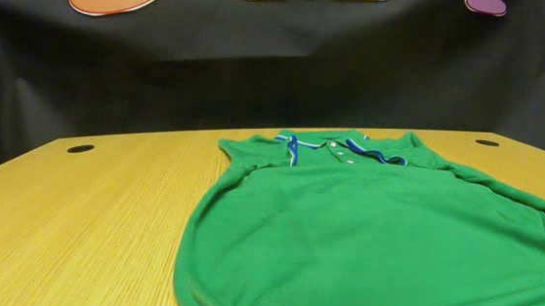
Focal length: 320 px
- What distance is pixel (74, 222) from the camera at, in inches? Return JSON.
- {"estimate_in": 9.3}
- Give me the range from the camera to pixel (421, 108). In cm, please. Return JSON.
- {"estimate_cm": 67.3}
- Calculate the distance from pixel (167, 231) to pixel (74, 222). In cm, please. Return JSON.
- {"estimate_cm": 9.6}
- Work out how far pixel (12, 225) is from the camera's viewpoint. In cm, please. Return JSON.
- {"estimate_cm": 21.8}
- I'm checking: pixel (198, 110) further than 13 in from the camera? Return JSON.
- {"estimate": true}
